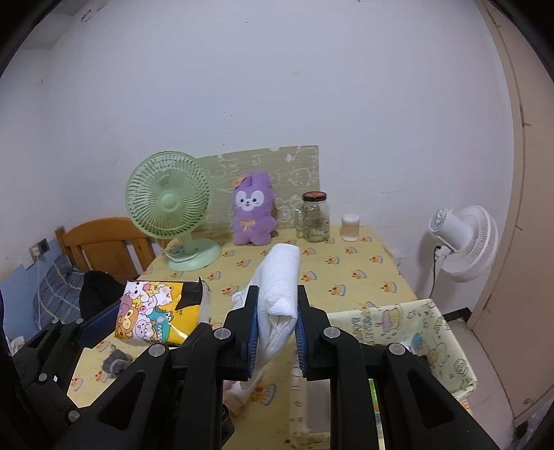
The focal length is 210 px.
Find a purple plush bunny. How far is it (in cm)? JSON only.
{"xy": [255, 224], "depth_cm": 62.7}
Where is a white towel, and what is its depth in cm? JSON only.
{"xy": [276, 277], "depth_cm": 10.7}
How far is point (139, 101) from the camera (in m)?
0.557
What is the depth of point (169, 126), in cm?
60.8
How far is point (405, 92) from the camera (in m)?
0.502
